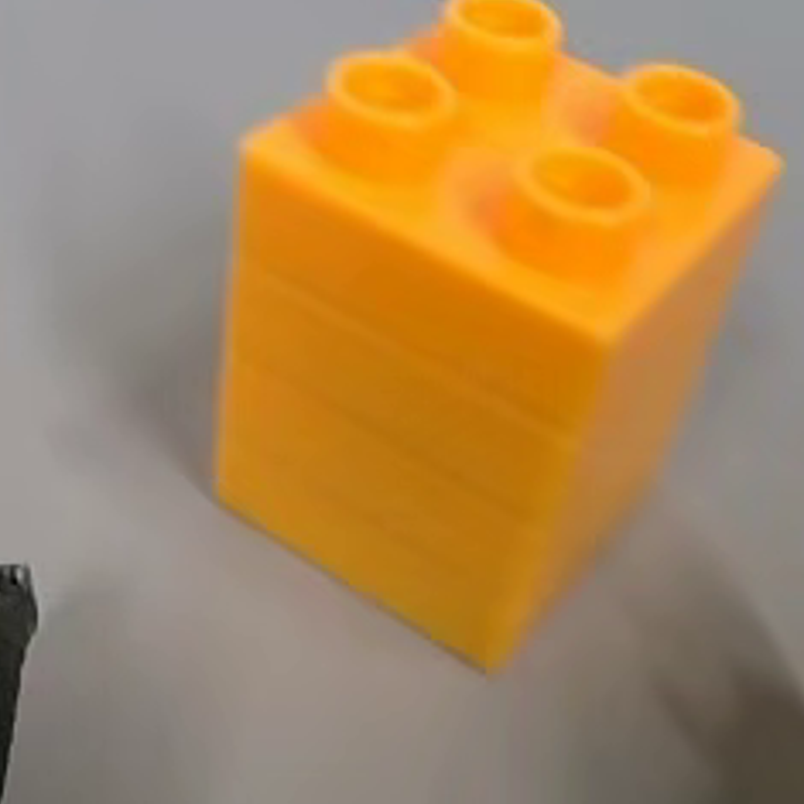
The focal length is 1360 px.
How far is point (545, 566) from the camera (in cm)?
10.8
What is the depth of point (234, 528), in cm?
12.2
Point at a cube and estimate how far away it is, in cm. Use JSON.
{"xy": [487, 357], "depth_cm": 9.6}
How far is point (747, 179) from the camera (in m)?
0.10
